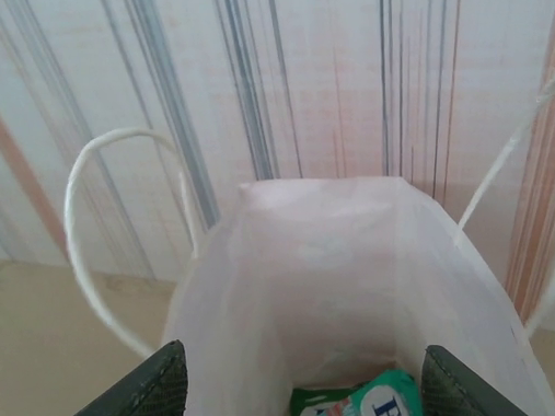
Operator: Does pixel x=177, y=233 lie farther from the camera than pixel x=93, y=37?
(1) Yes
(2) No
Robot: 1
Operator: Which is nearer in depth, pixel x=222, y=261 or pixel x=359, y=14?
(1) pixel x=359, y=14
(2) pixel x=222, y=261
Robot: 2
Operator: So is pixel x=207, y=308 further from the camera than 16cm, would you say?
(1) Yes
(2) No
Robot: 1
